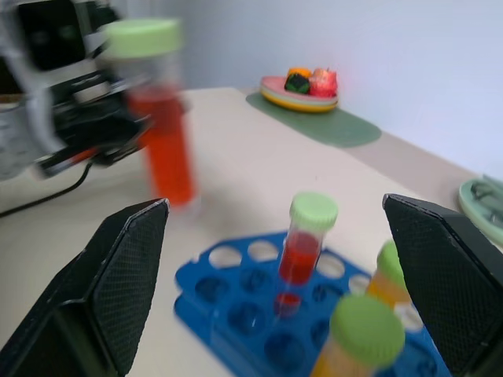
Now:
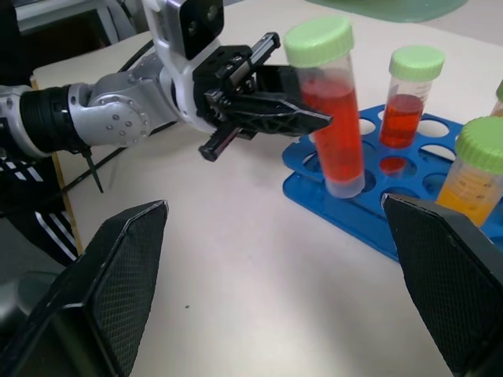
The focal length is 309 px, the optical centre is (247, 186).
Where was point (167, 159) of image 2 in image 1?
[56, 248]
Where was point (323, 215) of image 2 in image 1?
[208, 349]
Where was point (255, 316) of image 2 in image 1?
out of view
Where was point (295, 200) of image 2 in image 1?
[184, 322]
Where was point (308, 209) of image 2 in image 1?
[195, 337]
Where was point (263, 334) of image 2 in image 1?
out of view
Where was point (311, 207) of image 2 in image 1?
[198, 336]
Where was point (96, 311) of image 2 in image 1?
on the gripper
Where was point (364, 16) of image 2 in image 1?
[296, 131]
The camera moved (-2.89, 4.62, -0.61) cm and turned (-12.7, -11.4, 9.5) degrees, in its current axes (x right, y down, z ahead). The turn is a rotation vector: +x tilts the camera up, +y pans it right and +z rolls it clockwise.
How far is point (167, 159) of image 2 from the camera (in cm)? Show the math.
Match in image 1: (56, 248)
Lens distortion: small
Without the rotation = (56, 248) rotated by (12.7, 11.4, -9.5) degrees = (142, 199)
Parallax in y = 199 - 159 = 40 px
Pixels from centre = 199 - 186 = 13 px
Depth = (focal length × move down - pixels from centre × move ahead) / parallax = (309 × 4.62 - 13 × (-0.61)) / 40 = (1427.58 - (-7.93)) / 40 = 1435.51 / 40 = 35.9 cm
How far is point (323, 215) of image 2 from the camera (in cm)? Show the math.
Match in image 1: (208, 349)
Lens distortion: small
Without the rotation = (208, 349) rotated by (12.7, 11.4, -9.5) degrees = (290, 269)
Parallax in y = 269 - 215 = 54 px
Pixels from centre = 269 - 186 = 83 px
Depth = (focal length × move down - pixels from centre × move ahead) / parallax = (309 × 4.62 - 83 × (-0.61)) / 54 = (1427.58 - (-50.63)) / 54 = 1478.21 / 54 = 27.4 cm
